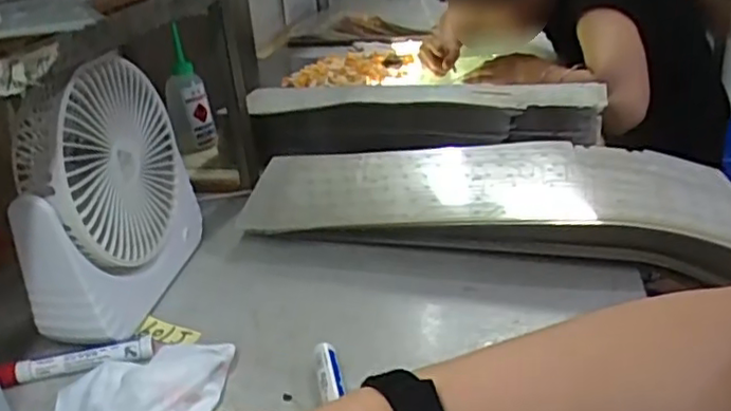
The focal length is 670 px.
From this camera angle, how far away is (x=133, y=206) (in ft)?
1.761

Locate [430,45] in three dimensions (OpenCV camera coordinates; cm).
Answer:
(11.4, -28.3, 119.6)

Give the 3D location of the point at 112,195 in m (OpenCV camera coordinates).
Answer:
(-0.195, -0.007, 0.508)

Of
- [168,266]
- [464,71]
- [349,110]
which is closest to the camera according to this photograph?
[168,266]

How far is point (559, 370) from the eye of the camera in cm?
32.5

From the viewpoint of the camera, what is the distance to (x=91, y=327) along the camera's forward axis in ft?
1.619

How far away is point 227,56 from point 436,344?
1.214ft

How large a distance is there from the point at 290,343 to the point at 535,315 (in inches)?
7.34

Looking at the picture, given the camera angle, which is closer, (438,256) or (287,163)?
(438,256)

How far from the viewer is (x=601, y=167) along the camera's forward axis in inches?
24.02

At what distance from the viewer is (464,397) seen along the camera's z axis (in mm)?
322

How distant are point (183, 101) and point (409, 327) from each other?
1.693ft

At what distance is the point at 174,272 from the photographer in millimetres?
590

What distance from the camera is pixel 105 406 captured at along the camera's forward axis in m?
0.444

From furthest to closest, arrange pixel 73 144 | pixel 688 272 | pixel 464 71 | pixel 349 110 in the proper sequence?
1. pixel 464 71
2. pixel 349 110
3. pixel 688 272
4. pixel 73 144

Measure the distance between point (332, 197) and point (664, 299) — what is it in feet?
1.069

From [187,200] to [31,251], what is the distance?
184mm

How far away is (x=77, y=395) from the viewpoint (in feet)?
1.511

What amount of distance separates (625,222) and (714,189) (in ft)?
0.433

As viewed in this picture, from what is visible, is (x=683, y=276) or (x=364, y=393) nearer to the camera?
(x=364, y=393)

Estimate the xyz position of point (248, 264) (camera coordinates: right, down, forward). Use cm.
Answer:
(-10.9, 5.5, 61.8)

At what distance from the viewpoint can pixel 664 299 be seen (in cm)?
37.7

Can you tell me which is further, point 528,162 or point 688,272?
point 528,162
